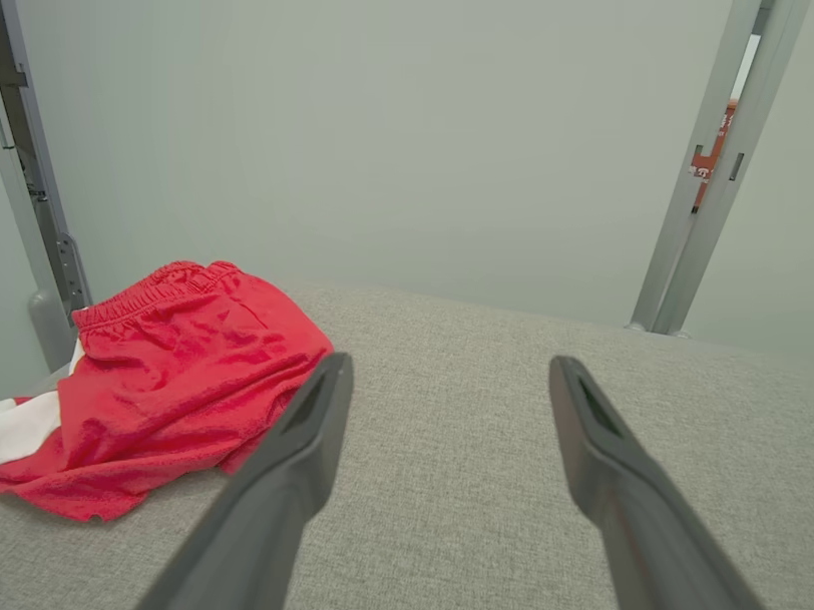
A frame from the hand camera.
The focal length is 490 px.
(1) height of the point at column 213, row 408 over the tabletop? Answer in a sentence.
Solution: Measured up from the tabletop, the point at column 213, row 408 is at 3.2 cm.
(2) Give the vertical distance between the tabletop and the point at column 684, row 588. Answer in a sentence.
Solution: Relative to the tabletop, the height of the point at column 684, row 588 is 14.7 cm.
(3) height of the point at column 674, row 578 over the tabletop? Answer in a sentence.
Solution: The point at column 674, row 578 is 14.7 cm above the tabletop.
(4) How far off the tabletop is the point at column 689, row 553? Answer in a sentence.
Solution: Measured up from the tabletop, the point at column 689, row 553 is at 14.8 cm.
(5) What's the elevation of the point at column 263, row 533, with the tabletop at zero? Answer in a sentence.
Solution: Relative to the tabletop, the height of the point at column 263, row 533 is 14.2 cm.
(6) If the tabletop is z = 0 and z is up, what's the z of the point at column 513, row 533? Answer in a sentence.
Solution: The point at column 513, row 533 is 0.0 cm above the tabletop.
